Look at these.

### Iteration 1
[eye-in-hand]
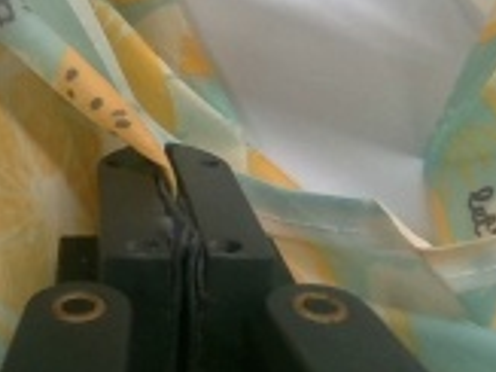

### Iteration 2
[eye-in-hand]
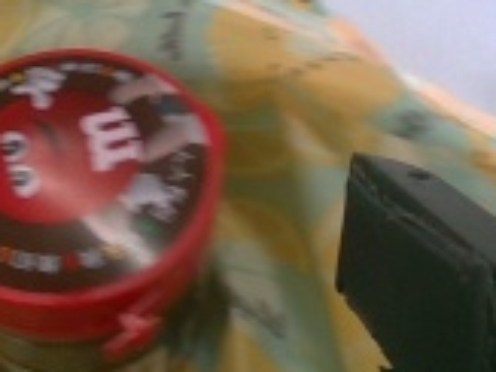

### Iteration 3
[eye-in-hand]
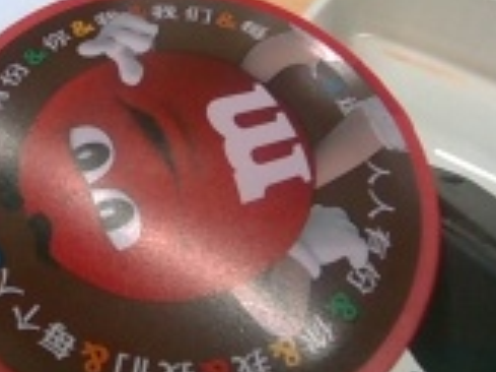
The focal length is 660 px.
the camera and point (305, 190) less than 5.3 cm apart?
No
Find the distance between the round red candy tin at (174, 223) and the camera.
It's 7.9 cm away.
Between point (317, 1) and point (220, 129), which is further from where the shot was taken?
Point (317, 1) sits farther back.
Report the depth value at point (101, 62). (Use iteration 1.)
Estimated at 9.2 cm.
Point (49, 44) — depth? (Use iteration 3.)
Roughly 8.6 cm.
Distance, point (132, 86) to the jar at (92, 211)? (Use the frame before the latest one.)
It's about 3.3 cm.
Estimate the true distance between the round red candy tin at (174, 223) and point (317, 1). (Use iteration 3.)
Approximately 21.7 cm.
